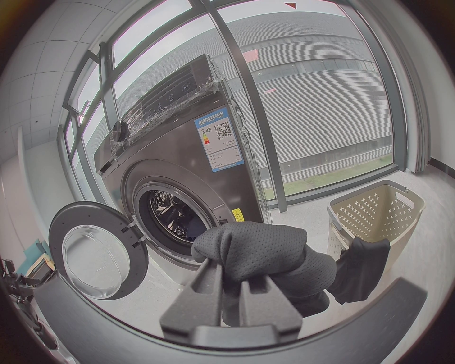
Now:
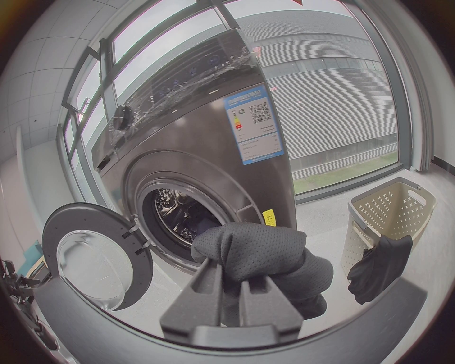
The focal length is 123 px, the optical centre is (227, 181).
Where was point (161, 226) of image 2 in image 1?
[155, 223]
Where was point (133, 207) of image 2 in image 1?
[131, 205]
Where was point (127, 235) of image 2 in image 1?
[125, 230]
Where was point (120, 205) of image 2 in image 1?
[119, 203]
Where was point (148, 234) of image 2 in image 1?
[144, 229]
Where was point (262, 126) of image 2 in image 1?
[225, 141]
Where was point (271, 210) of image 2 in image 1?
[238, 209]
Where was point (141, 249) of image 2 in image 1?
[138, 243]
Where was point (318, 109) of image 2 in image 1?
[308, 111]
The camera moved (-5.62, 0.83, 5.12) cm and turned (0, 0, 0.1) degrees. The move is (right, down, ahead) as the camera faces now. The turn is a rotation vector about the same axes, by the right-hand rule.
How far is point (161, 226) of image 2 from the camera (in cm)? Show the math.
In image 1: (155, 223)
Lens distortion: too large to triangulate
Estimated depth ≈ 41.6 cm
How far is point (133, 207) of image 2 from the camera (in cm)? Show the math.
In image 1: (131, 205)
Lens distortion: too large to triangulate
Estimated depth ≈ 33.9 cm
